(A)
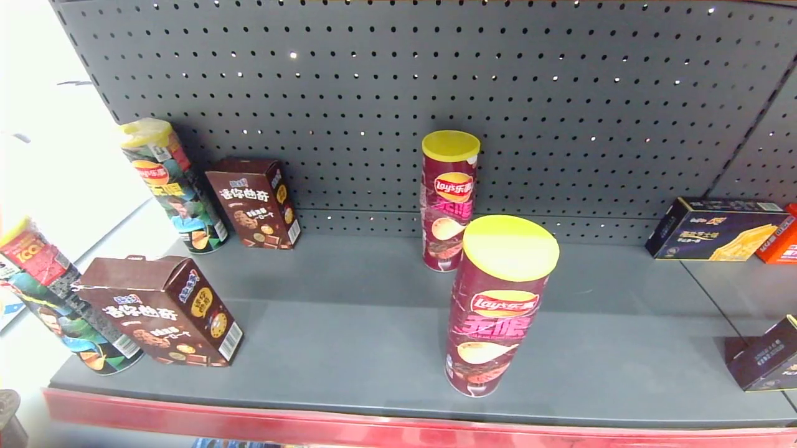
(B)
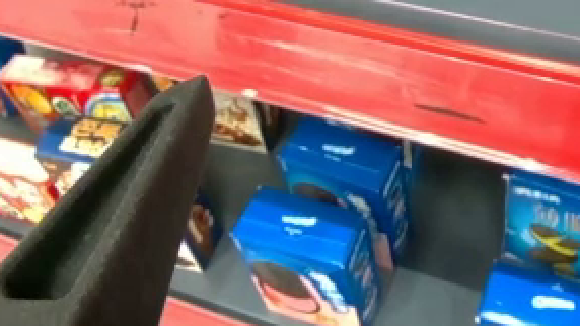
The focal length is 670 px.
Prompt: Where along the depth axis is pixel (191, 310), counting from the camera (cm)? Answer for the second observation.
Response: 64.0 centimeters

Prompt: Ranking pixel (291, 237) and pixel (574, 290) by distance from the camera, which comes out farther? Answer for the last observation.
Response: pixel (291, 237)

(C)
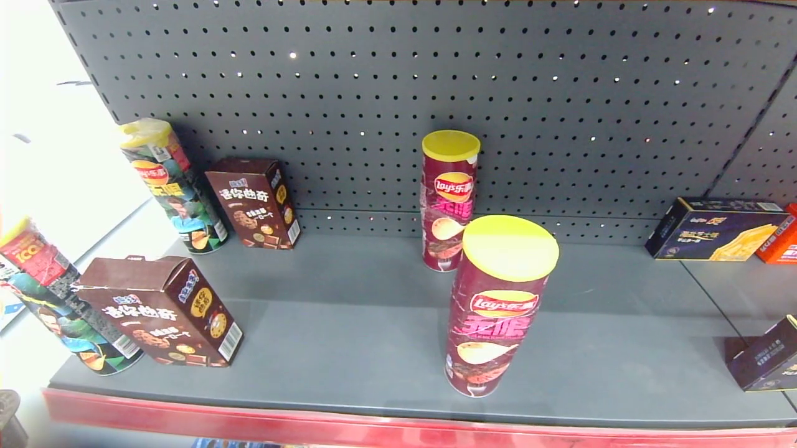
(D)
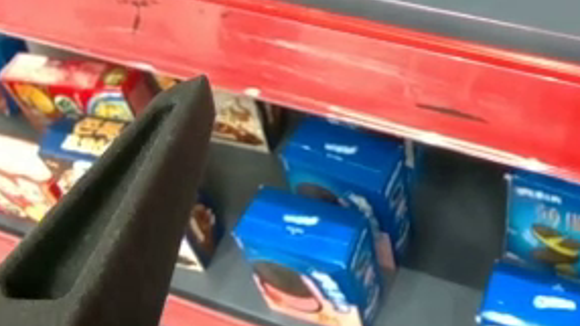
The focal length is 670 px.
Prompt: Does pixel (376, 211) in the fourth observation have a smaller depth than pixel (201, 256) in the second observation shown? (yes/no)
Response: yes

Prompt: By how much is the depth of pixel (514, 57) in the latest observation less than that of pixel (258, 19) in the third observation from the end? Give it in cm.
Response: 4.4 centimeters

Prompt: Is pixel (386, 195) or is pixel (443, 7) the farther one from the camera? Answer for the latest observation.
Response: pixel (386, 195)

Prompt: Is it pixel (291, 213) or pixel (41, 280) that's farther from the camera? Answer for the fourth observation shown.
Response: pixel (291, 213)

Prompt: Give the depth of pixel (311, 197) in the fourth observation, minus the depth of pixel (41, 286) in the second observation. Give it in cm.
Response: 48.0 centimeters

